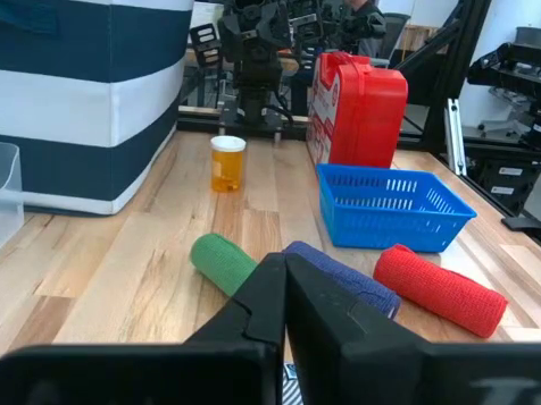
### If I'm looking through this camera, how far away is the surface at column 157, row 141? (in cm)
52.0

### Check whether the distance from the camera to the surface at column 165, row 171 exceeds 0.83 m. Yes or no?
no

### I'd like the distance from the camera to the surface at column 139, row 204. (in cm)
43.9

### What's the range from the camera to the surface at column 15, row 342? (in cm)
25.1

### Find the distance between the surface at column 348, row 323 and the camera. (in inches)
2.5

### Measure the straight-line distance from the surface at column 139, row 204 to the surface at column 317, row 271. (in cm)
38.7

